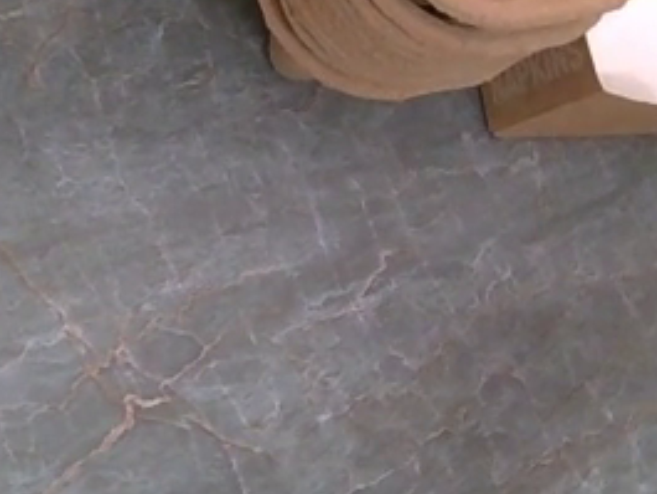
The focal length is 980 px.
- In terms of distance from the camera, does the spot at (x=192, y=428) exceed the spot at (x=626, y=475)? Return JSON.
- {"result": false}
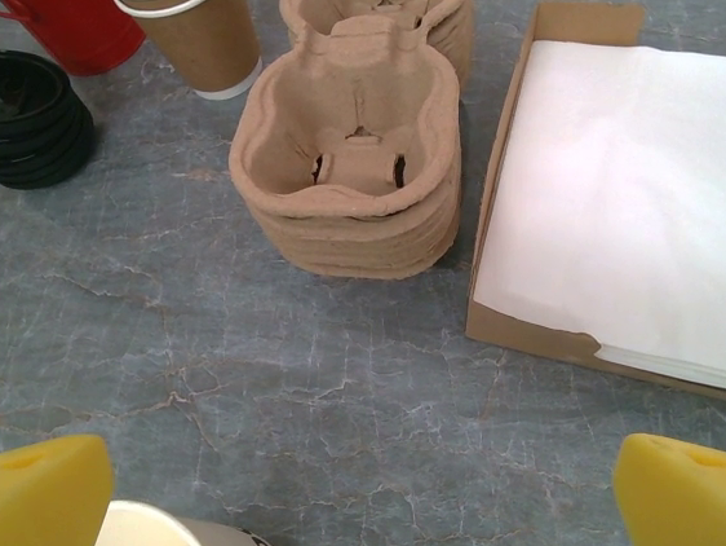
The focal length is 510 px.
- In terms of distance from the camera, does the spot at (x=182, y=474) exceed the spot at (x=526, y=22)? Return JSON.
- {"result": false}
